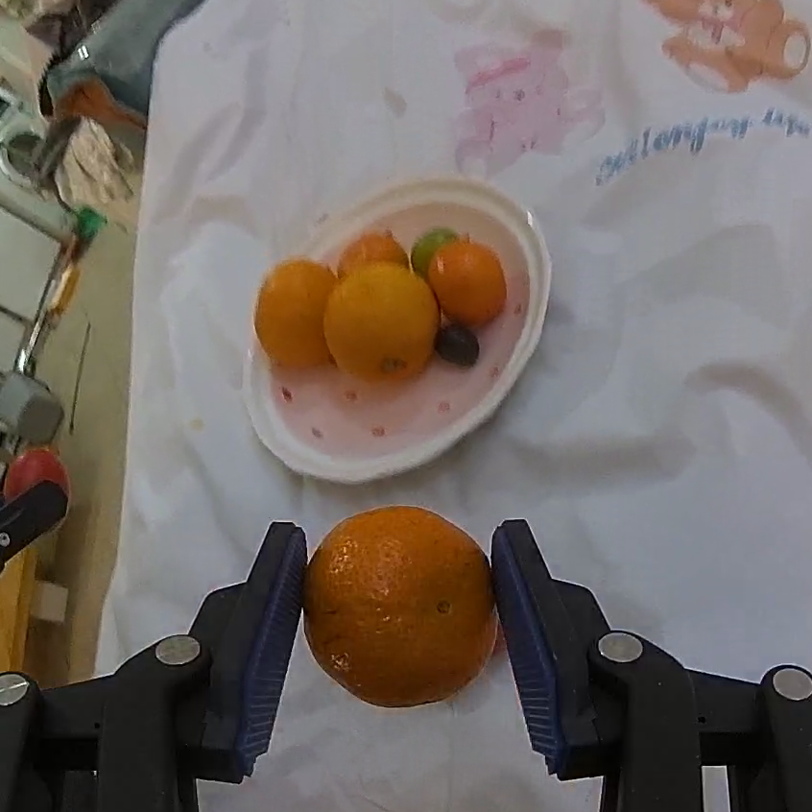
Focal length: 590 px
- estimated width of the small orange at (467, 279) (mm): 37
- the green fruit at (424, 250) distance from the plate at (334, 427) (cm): 11.4
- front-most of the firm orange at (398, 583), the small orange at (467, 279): firm orange
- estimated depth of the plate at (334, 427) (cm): 33.8
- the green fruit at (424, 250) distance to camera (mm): 335
